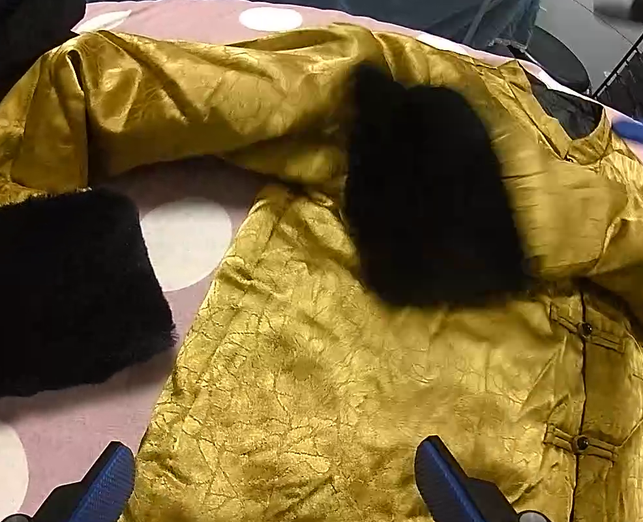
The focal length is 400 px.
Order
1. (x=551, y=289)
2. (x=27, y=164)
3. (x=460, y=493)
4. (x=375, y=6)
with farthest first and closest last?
1. (x=375, y=6)
2. (x=551, y=289)
3. (x=27, y=164)
4. (x=460, y=493)

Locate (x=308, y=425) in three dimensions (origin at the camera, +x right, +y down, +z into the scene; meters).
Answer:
(-0.006, 0.087, 0.202)

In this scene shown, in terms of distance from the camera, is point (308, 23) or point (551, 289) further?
point (308, 23)

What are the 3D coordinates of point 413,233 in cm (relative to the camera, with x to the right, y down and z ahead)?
(5.7, -1.8, 24.5)

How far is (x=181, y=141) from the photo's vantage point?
9.61 inches

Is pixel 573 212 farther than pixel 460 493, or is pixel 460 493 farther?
pixel 573 212

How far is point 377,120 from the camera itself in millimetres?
256

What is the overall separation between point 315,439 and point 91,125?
0.24m

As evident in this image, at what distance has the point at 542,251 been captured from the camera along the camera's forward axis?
0.26 metres

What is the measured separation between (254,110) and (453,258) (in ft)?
0.51

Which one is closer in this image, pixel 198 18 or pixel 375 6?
pixel 198 18

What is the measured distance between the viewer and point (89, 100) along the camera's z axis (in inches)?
8.43

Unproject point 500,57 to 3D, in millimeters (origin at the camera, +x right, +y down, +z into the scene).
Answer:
(242, -282, 451)

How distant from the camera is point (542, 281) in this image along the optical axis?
270 mm

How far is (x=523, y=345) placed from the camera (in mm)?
242

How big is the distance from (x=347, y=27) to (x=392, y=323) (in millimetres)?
228

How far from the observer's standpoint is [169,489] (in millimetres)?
174

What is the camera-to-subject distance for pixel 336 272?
0.24m

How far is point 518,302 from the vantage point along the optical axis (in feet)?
0.85

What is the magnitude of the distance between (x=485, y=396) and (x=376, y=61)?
24.6 cm

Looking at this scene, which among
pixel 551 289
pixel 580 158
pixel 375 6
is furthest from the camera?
pixel 375 6

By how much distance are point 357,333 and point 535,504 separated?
0.547 ft

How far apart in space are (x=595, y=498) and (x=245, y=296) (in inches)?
11.33
